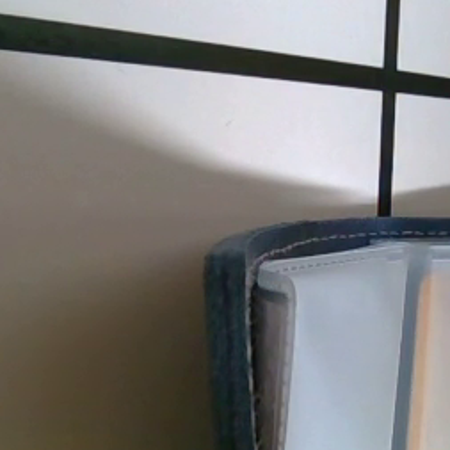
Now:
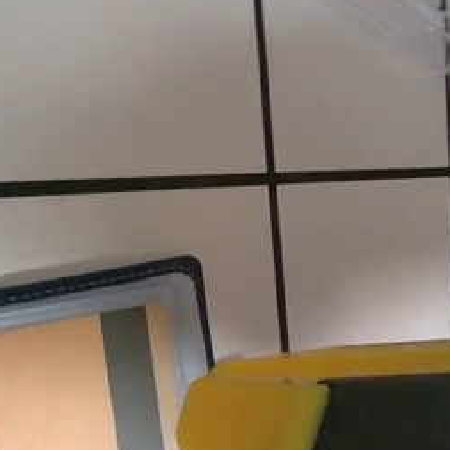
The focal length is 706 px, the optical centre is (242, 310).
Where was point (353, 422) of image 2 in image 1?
out of view
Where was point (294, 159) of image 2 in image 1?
out of view
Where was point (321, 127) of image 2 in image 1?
out of view
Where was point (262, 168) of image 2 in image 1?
out of view
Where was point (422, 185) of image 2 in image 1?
out of view
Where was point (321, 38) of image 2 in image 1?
out of view
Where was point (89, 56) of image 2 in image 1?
out of view
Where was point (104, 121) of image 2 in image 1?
out of view
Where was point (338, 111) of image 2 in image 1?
out of view
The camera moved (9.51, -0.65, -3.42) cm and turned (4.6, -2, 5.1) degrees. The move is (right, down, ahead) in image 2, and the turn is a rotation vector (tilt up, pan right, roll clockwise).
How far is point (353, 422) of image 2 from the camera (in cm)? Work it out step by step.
In image 1: out of view, so can't triangulate
Depth by eye ≈ 11.2 cm
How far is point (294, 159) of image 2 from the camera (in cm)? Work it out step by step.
In image 1: out of view, so can't triangulate
Depth by eye ≈ 23.2 cm
